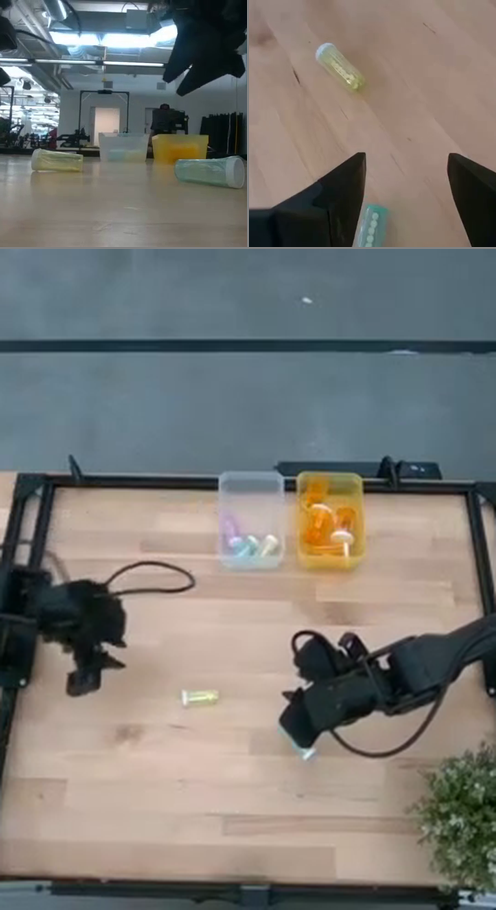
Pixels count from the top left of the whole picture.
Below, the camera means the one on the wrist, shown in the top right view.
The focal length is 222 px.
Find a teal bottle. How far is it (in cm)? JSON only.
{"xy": [370, 226], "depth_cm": 19.7}
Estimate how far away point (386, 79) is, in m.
0.26
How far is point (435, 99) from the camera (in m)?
0.24
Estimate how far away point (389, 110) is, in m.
0.24
